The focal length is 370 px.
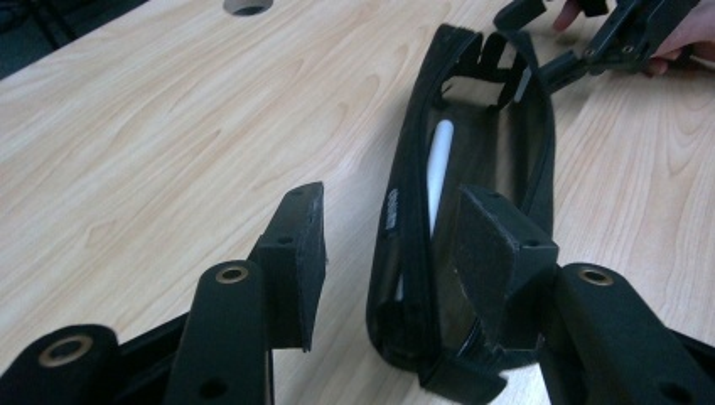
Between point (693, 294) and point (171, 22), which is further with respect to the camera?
point (171, 22)

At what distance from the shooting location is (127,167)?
0.250 m

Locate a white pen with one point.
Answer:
(437, 172)

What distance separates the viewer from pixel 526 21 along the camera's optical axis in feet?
1.042

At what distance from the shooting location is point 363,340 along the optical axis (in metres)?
0.189

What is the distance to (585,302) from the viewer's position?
2.49 inches

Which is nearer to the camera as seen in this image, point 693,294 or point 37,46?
point 693,294

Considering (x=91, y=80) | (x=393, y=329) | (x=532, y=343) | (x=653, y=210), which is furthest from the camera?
(x=91, y=80)

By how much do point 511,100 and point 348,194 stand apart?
135mm

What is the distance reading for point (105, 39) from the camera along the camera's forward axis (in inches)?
13.02

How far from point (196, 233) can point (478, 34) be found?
0.702 ft

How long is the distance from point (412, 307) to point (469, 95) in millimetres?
210

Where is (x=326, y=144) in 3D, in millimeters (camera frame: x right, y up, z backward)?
(-22, 42, -261)

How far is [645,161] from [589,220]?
0.239 feet

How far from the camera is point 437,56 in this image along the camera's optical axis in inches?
8.51

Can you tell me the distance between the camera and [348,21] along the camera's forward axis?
34.4cm

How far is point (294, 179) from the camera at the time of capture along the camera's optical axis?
24.5 cm

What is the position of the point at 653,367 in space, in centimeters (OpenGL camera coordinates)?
(4.1, -2.3, -5.1)
